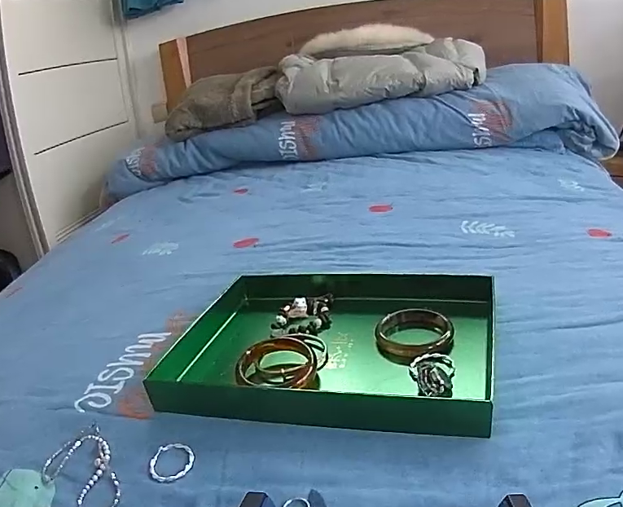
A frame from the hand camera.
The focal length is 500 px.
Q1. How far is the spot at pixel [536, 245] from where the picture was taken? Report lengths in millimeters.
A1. 677

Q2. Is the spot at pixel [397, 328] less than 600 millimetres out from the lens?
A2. yep

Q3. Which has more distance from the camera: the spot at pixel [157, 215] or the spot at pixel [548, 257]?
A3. spot at pixel [157, 215]

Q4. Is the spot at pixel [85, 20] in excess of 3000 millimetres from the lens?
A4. nope

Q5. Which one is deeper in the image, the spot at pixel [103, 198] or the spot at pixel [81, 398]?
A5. spot at pixel [103, 198]

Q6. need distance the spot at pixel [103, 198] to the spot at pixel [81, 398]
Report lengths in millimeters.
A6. 1320

